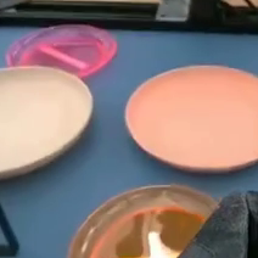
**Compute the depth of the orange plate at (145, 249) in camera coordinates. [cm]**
About 36.1cm from the camera.

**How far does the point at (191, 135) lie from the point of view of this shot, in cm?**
Roughly 46.9cm from the viewpoint.

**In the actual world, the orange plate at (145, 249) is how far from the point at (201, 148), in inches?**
approx 5.6in

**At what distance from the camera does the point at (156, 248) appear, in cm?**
Looks like 36.1cm.

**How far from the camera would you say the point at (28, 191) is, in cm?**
It's about 43.8cm away.

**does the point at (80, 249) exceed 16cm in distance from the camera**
Yes

